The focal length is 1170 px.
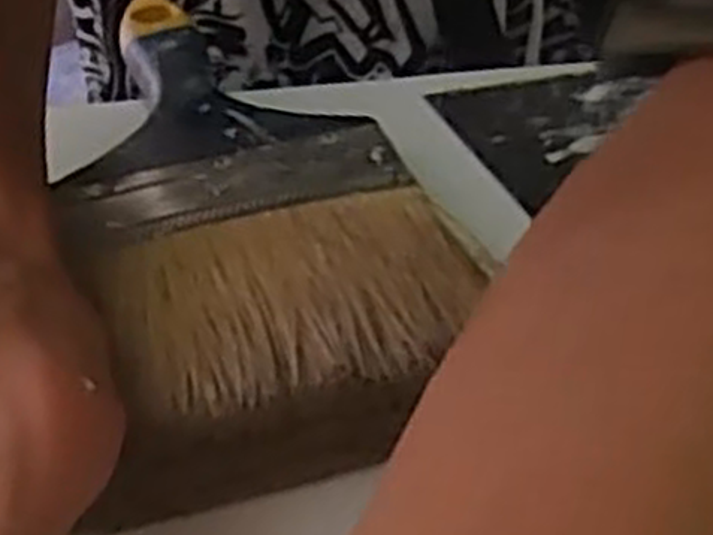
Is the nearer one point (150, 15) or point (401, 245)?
point (401, 245)

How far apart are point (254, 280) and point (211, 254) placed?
18 millimetres

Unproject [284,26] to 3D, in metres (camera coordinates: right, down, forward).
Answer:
(-0.035, -0.117, 0.563)

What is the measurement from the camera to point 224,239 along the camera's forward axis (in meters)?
0.281

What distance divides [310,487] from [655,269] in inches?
4.16

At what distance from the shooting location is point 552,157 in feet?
1.120

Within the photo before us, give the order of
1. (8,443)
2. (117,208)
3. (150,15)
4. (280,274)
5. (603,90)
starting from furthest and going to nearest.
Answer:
(150,15)
(603,90)
(117,208)
(280,274)
(8,443)

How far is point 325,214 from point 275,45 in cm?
29.3

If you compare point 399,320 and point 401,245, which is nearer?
point 399,320

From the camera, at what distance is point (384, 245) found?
27.3 cm

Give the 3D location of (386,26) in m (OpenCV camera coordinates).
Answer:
(0.014, -0.111, 0.540)

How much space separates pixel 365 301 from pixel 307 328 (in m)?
0.016

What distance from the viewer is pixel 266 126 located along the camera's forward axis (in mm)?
332

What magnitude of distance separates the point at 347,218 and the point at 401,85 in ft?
0.358

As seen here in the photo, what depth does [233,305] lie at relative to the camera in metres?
0.256

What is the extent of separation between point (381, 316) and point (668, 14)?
0.082m

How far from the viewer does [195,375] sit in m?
0.233

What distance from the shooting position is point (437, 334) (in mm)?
242

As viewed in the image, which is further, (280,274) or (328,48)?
(328,48)

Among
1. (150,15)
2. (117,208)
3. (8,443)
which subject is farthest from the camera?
(150,15)

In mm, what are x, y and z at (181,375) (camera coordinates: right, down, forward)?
(-35, 22, 233)

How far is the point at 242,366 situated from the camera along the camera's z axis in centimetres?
23.4

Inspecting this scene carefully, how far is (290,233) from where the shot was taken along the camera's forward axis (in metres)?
0.281
